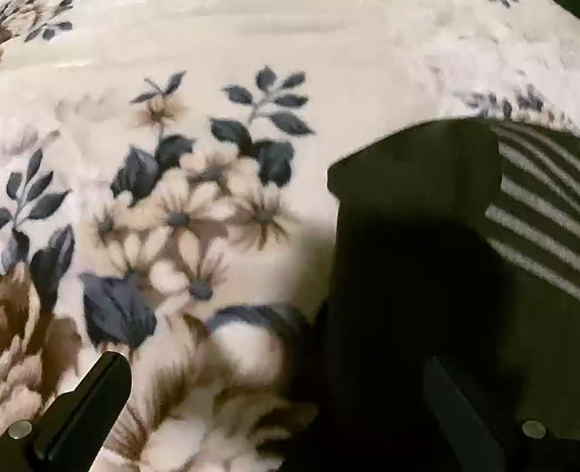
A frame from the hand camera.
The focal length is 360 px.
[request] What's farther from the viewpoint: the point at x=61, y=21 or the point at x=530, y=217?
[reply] the point at x=61, y=21
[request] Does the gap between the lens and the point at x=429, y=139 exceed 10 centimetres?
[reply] yes
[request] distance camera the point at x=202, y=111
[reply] ~20.3 centimetres
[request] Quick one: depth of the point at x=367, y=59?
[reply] ~22.2 centimetres
